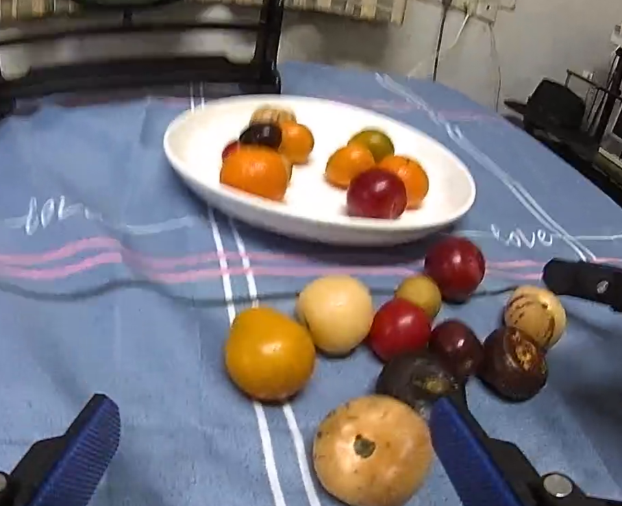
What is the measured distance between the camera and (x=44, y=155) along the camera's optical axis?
318 millimetres

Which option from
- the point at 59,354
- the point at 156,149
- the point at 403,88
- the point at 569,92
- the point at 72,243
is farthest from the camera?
the point at 569,92

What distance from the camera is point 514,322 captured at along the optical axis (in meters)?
0.23

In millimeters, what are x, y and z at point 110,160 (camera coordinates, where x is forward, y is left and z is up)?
(321, 167, 81)

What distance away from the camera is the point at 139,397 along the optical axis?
161mm

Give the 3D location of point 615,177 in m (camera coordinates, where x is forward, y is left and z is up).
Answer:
(0.927, -0.843, 0.219)

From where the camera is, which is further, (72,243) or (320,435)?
(72,243)

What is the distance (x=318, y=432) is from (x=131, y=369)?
88 millimetres

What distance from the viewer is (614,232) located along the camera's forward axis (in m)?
0.39

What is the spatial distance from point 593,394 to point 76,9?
3.847 feet

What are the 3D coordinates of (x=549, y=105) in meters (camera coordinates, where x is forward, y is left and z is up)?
(1.124, -0.762, 0.472)

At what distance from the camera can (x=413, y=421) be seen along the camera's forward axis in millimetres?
142

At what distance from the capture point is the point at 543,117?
114.0cm

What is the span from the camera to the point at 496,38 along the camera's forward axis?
1.20 meters

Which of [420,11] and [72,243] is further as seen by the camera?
[420,11]

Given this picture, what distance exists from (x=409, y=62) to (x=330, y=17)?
0.28m

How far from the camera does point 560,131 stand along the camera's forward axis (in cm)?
108.8

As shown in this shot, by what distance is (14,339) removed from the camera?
6.36 inches

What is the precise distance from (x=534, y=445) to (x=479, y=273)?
10.9 centimetres

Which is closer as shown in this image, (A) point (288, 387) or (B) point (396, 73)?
(A) point (288, 387)

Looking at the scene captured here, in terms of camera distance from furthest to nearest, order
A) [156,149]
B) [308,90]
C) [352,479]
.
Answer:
[308,90] > [156,149] > [352,479]

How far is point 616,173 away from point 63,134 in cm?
125.4

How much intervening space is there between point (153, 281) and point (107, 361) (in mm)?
56
